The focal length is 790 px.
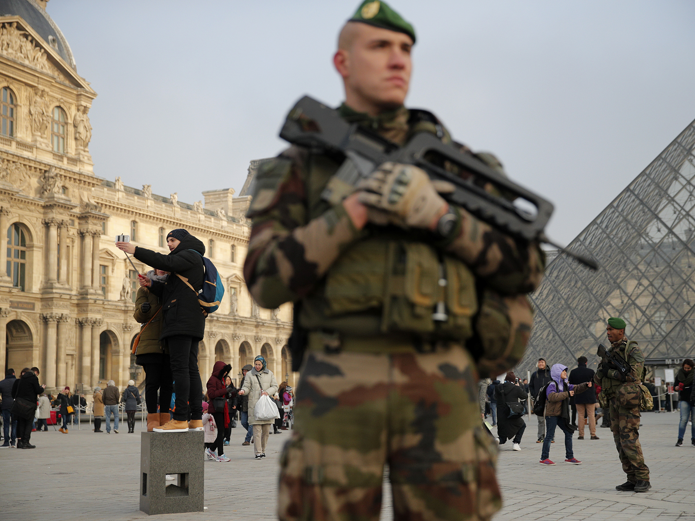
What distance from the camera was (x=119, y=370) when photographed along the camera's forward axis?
5461 cm

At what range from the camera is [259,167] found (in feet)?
7.89

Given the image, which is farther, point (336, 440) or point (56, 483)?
point (56, 483)

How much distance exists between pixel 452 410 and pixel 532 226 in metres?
0.55

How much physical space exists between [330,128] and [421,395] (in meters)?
0.78

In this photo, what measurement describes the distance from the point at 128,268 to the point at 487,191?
196ft

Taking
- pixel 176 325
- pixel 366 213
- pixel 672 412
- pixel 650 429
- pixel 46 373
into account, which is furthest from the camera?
pixel 46 373

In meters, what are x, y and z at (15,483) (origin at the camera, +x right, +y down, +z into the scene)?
(-4.02, 2.70, 9.71)

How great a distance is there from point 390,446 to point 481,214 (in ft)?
2.22

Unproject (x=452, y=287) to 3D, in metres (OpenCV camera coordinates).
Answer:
(0.28, 0.07, 2.11)

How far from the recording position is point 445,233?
206 centimetres

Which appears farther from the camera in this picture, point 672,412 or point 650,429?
point 672,412

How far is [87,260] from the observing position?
50.4 meters

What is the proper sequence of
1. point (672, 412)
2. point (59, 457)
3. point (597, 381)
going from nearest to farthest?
point (597, 381) → point (59, 457) → point (672, 412)

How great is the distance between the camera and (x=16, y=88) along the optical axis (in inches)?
1787

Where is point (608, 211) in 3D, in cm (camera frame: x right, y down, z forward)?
(1598, -301, 4834)

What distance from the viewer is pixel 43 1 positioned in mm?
52226

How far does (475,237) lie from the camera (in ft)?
6.91

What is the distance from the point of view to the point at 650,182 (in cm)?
4736

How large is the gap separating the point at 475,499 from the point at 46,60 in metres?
50.2

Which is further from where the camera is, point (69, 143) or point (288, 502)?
point (69, 143)

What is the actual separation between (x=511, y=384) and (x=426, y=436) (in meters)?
11.9

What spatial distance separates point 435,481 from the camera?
208 centimetres
